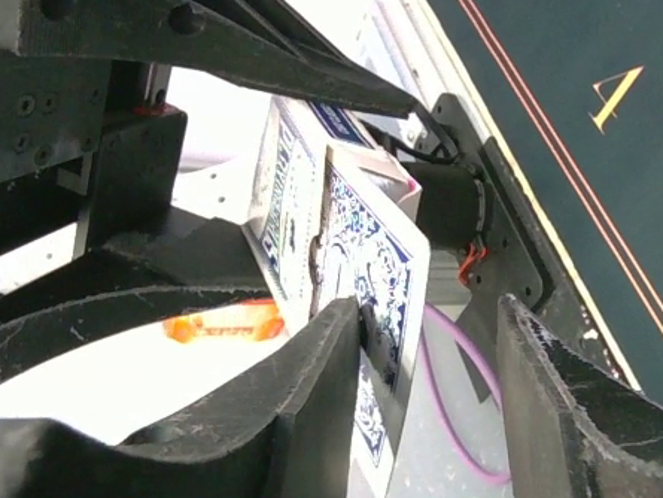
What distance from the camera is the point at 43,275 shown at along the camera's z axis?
20.5 centimetres

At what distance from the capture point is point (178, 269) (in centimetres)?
22.2

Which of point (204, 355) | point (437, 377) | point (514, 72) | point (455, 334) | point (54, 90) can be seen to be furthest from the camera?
point (204, 355)

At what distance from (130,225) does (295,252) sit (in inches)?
2.74

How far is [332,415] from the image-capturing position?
0.11 m

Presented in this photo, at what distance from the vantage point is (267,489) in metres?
0.07

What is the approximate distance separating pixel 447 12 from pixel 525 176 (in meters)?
0.18

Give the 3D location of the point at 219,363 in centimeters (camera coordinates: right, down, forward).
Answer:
(-14.6, 15.3, 90.9)

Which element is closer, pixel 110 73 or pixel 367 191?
pixel 367 191

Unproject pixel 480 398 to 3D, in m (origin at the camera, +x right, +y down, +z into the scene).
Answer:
(0.109, 0.109, 0.463)

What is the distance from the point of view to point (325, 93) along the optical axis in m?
0.20

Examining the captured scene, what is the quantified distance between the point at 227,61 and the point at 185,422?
0.12m

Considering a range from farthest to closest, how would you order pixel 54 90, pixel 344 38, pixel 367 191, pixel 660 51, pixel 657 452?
1. pixel 344 38
2. pixel 660 51
3. pixel 54 90
4. pixel 367 191
5. pixel 657 452

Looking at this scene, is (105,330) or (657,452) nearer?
(657,452)

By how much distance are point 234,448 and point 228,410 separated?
0.062ft

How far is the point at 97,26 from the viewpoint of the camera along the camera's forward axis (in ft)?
0.53

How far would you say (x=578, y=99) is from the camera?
1.234 ft

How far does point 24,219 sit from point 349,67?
0.352ft

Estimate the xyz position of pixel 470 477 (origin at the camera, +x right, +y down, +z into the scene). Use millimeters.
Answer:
(103, 170, 474)

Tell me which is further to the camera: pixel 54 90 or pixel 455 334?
pixel 455 334

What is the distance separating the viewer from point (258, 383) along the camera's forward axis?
0.10 meters

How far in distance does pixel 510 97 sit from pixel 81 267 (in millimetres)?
326

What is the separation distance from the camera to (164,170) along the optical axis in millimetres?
236
